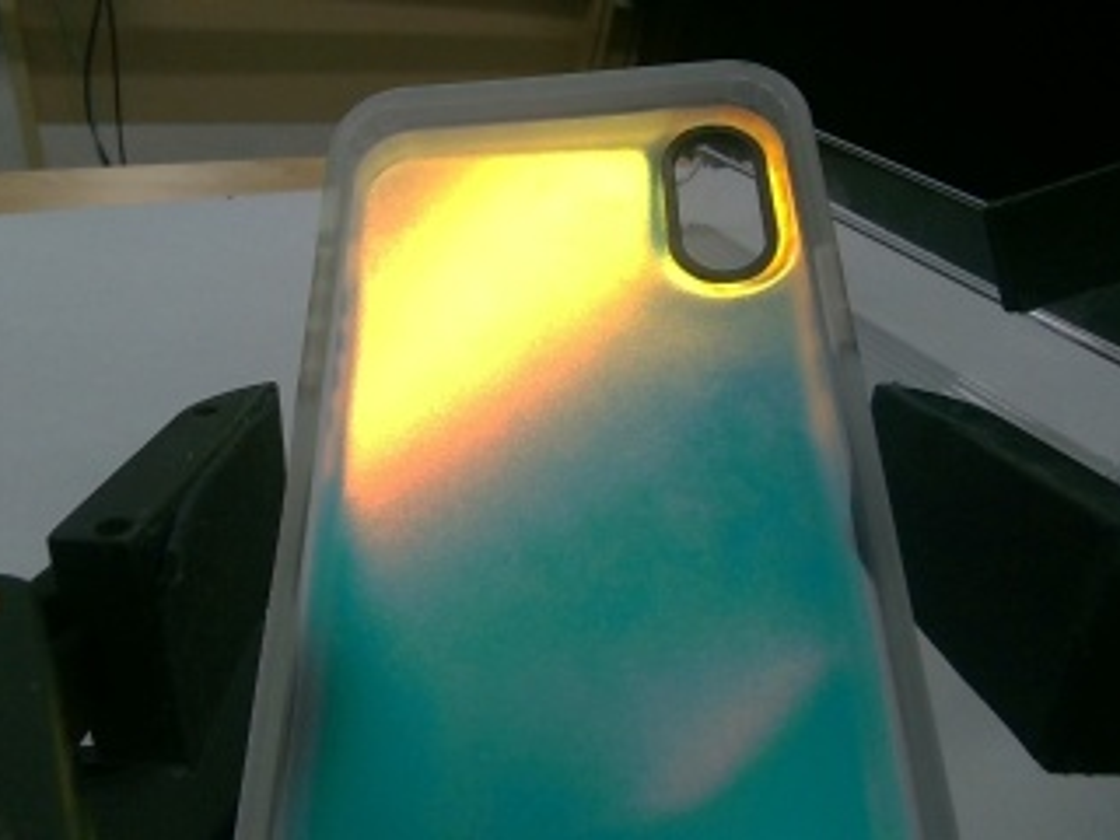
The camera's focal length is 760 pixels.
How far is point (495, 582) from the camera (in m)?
0.08
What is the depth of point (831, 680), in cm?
7.4
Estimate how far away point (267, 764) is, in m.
0.08
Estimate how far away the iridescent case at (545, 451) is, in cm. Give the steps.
Physical span ≈ 6.5 cm
Opposite edges: (295, 451), (873, 451)
Span in pixels = 873 − 295 = 578 px
Depth = focal length × physical span ÷ span in pixels = 760 × 6.5 ÷ 578 = 8.5 cm
